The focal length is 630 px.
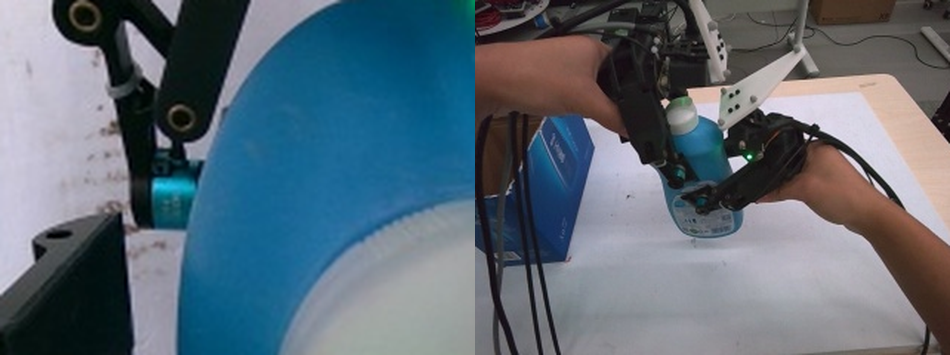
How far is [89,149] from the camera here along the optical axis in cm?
28.6

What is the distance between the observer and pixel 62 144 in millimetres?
288

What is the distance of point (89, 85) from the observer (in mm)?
289

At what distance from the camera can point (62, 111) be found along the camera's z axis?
289 millimetres

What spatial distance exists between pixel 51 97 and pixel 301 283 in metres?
0.245

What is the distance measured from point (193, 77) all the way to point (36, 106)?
0.200m

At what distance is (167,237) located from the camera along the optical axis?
0.281m

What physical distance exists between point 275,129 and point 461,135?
22mm

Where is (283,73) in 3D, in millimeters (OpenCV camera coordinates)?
(6, -12, 76)

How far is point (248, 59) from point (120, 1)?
0.184 m

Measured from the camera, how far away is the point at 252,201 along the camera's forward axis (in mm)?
70

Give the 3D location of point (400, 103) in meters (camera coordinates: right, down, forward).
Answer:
(0.017, -0.008, 0.066)

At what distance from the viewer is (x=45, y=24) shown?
293mm

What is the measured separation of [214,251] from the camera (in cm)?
7.4

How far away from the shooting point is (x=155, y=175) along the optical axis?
130 mm

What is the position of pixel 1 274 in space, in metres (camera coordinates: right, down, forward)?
(-0.103, 0.044, 0.286)

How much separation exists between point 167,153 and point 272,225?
6.5cm
